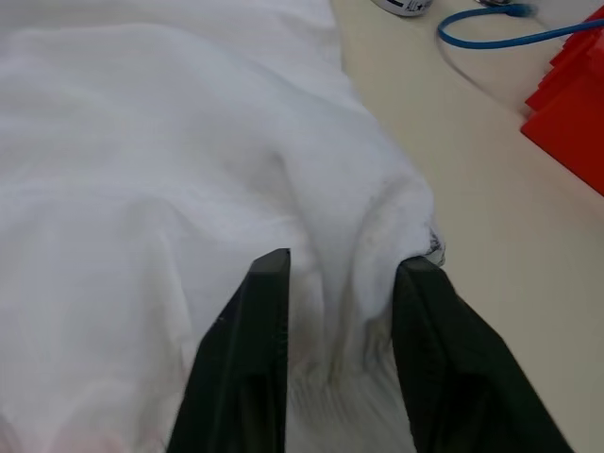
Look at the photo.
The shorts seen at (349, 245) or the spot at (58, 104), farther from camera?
The spot at (58, 104)

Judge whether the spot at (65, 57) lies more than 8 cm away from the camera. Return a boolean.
True

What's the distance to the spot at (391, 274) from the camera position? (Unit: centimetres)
8.1 cm

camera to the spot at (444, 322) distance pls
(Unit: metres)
0.066 m

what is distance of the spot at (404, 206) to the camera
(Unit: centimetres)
8.8 cm

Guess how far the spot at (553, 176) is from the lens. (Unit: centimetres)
29.7 cm

